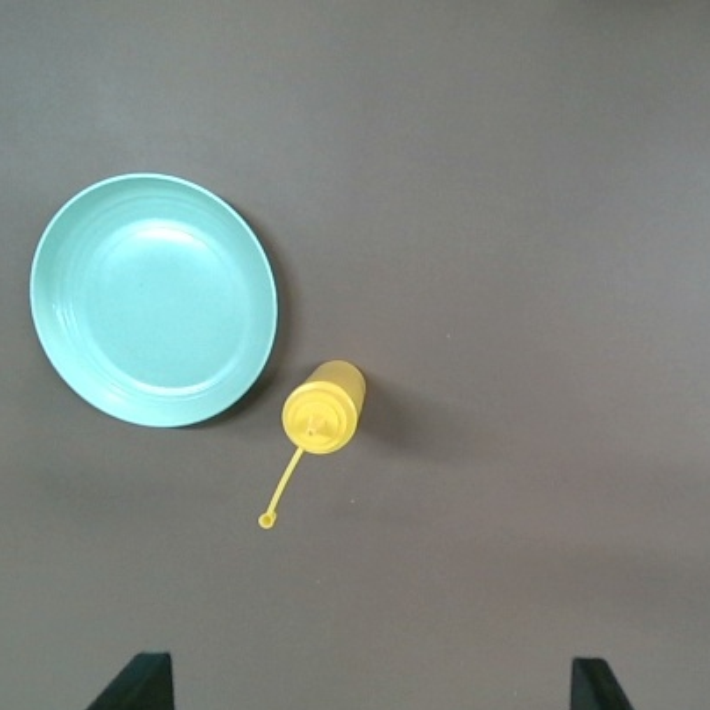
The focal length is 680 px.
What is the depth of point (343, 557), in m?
0.607
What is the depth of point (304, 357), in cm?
57.1
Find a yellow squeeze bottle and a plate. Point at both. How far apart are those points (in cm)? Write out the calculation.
Yellow squeeze bottle: pixel (322, 408), depth ≈ 42.5 cm
Plate: pixel (155, 294), depth ≈ 55.6 cm
Offset in the image plane ≈ 18.4 cm
Depth offset = 55.6 − 42.5 = 13.1 cm
Total distance = √(offset in the image plane² + depth offset²) = √(18.4² + 13.1²) = 22.6 cm
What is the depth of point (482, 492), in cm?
59.1
